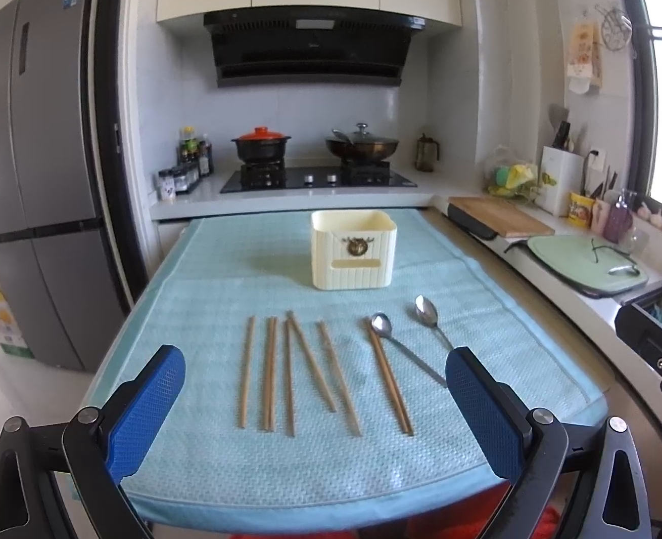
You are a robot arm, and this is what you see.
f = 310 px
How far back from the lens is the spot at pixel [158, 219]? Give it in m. 0.978 meters or so.
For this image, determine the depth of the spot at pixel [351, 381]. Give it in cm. That's 41.1 centimeters.
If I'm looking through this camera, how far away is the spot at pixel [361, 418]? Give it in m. 0.356 meters from the camera.
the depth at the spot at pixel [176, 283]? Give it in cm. I'd say 62.8 centimeters.
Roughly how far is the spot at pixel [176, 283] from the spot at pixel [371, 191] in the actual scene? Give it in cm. That's roughly 72.7 centimeters.
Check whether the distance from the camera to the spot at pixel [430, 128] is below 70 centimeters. No.
